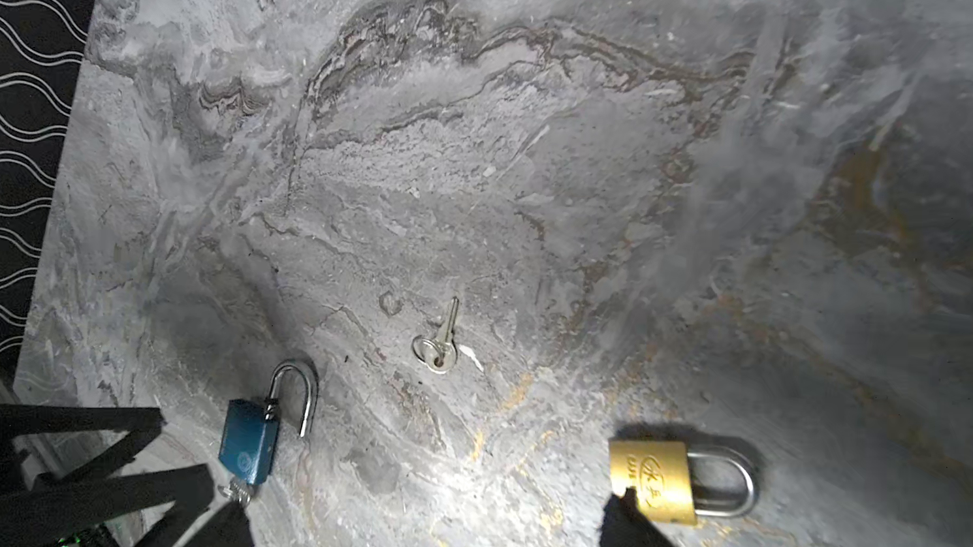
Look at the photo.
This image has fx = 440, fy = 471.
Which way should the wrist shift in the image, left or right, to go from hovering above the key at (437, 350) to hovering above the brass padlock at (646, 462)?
right
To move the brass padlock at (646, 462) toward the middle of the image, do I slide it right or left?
left
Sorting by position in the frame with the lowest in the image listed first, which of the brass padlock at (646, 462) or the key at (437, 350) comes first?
the brass padlock
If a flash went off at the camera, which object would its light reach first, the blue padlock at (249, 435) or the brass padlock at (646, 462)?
the brass padlock
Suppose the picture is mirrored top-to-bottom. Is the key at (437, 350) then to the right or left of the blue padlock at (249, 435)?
right
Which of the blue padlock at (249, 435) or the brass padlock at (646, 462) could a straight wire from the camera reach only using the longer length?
the blue padlock
